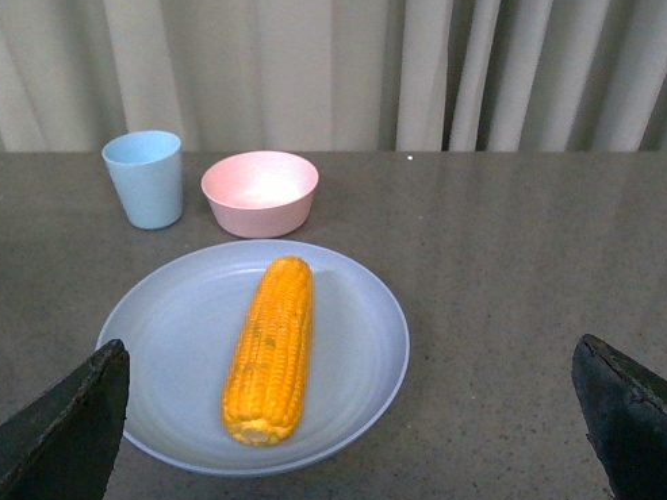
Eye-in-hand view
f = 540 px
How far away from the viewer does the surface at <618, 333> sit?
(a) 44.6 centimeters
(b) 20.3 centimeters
a
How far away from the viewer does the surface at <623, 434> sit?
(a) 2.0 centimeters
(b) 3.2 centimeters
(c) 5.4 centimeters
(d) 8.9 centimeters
d
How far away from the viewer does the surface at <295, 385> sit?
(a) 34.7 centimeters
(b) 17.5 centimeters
a
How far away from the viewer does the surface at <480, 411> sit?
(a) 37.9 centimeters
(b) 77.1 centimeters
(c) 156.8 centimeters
a
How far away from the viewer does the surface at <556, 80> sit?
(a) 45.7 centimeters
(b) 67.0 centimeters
b
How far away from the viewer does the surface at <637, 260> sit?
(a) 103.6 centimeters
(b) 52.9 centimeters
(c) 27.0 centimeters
b
